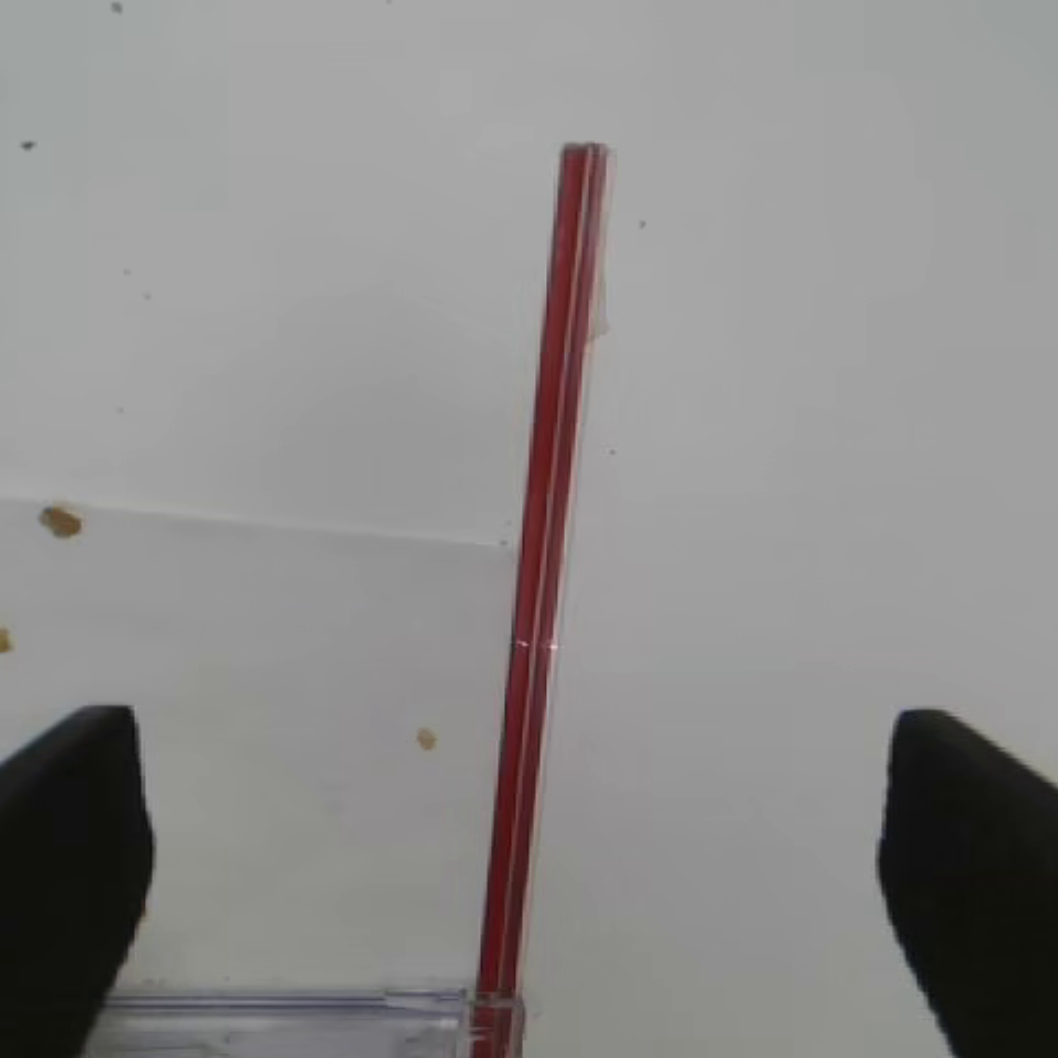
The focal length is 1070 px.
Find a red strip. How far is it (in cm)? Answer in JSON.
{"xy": [583, 164], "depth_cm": 24.5}
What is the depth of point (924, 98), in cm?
25.2
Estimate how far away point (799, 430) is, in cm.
26.5
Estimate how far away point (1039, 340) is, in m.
0.267
